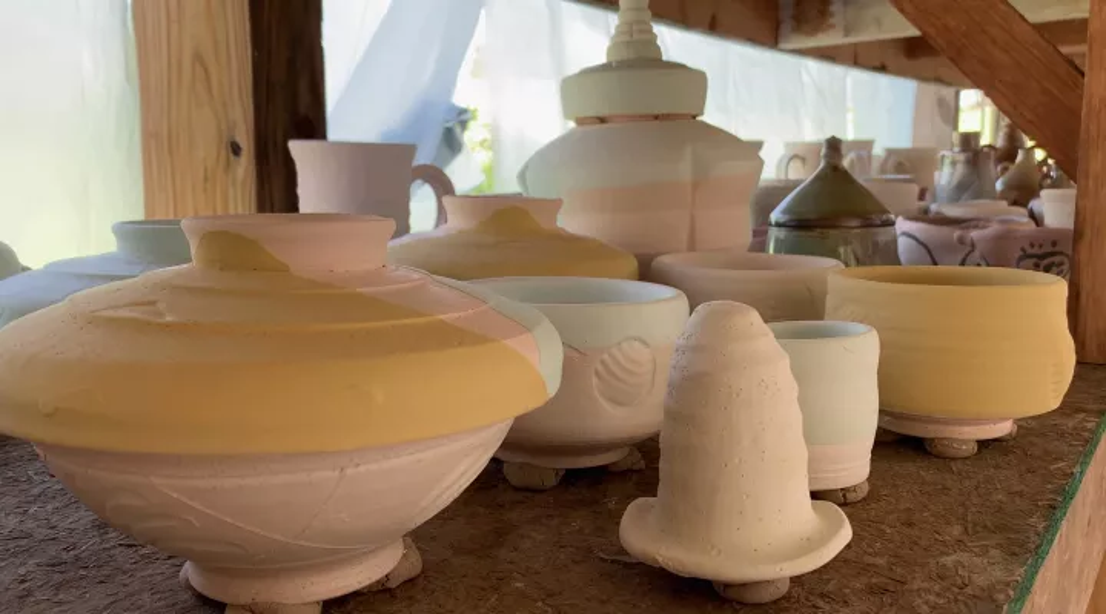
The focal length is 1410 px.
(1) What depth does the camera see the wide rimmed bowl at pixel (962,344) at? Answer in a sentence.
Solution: The camera is separated from the wide rimmed bowl at pixel (962,344) by 77.2 centimetres.
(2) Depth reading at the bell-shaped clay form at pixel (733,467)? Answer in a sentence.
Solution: The z-distance from the camera to the bell-shaped clay form at pixel (733,467) is 62.2 centimetres.
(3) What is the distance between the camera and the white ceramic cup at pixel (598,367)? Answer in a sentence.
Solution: The distance between the lens and the white ceramic cup at pixel (598,367) is 70.0 centimetres.
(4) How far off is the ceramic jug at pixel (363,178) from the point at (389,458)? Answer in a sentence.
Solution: distance from the point at (389,458) to the ceramic jug at pixel (363,178) is roughly 43.4 centimetres
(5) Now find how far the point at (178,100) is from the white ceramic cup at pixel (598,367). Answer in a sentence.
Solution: The segment joining the white ceramic cup at pixel (598,367) and the point at (178,100) has a length of 51.6 centimetres.
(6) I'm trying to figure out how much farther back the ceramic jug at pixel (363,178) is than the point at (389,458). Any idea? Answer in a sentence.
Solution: The distance from the camera to the ceramic jug at pixel (363,178) exceeds that to the point at (389,458) by 40.3 centimetres.
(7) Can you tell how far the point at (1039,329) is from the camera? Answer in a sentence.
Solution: From where the picture was taken, the point at (1039,329) is about 77.6 centimetres away.
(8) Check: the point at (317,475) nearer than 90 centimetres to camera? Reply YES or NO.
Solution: YES.
